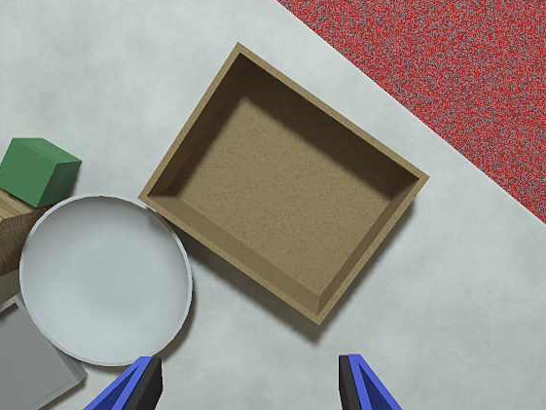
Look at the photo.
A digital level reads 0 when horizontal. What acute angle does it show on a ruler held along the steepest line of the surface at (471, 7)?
roughly 0 deg
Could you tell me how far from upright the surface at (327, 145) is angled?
roughly 90 deg
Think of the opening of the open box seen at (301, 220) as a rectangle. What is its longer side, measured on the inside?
roughly 0.155 m
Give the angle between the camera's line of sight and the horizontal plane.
roughly 79 deg
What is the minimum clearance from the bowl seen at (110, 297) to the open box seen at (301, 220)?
roughly 0.008 m
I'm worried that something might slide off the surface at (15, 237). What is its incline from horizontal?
roughly 90 deg
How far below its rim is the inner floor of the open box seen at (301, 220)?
roughly 0.045 m
